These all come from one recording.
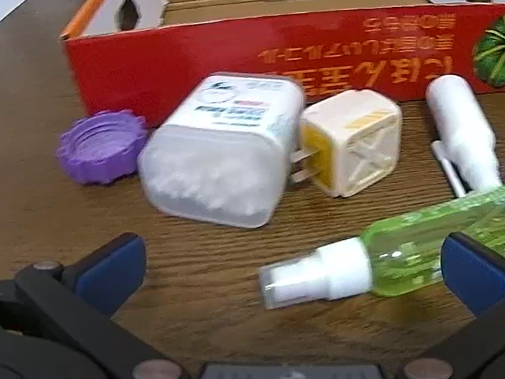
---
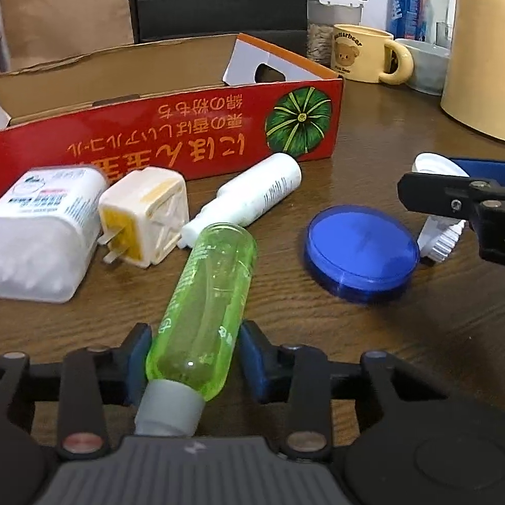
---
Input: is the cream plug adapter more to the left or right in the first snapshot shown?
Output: Right
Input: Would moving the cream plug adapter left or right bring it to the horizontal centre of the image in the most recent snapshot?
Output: Right
